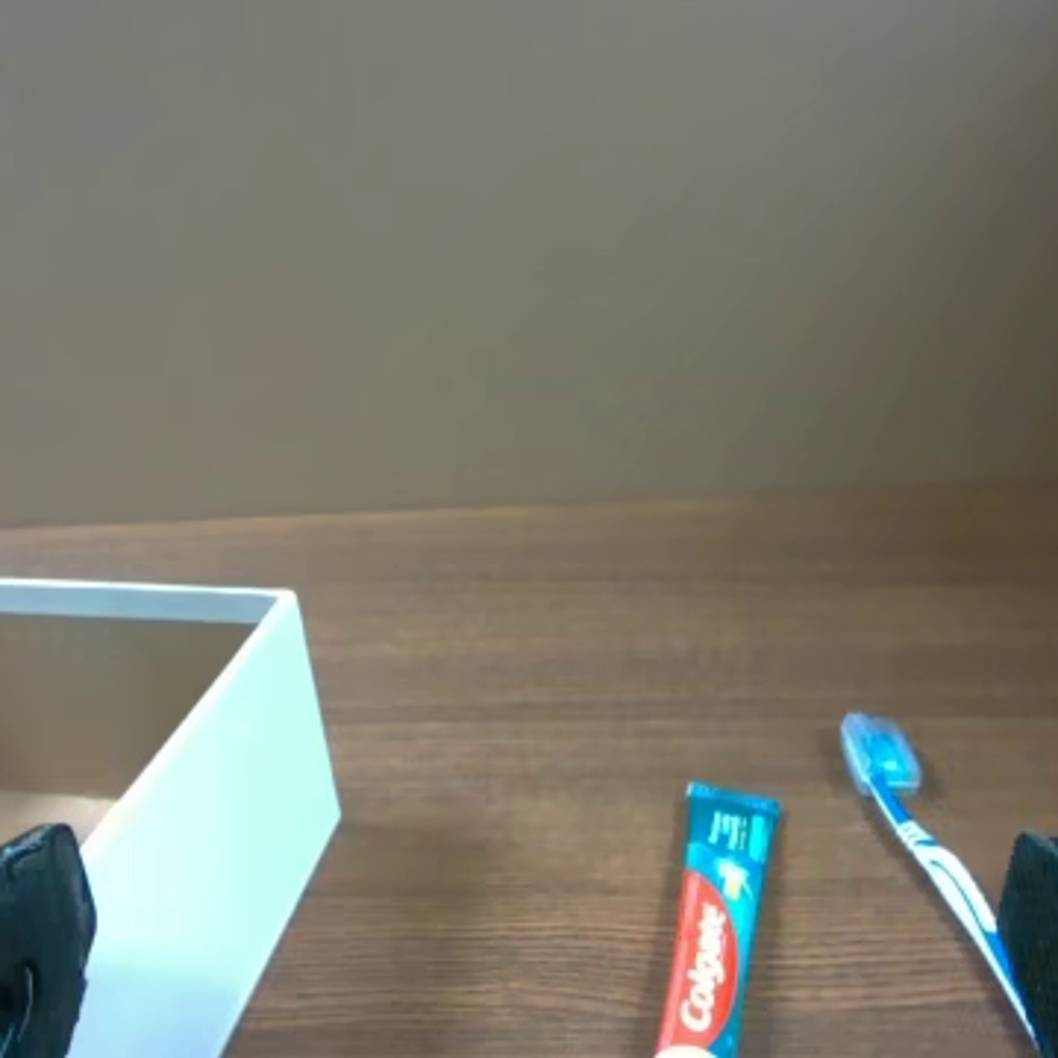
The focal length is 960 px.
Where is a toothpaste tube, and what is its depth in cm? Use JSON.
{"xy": [733, 818], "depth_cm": 34.8}
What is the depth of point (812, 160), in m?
0.540
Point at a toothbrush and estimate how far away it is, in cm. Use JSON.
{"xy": [883, 762], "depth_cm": 37.2}
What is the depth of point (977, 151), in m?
0.540
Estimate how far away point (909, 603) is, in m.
0.499
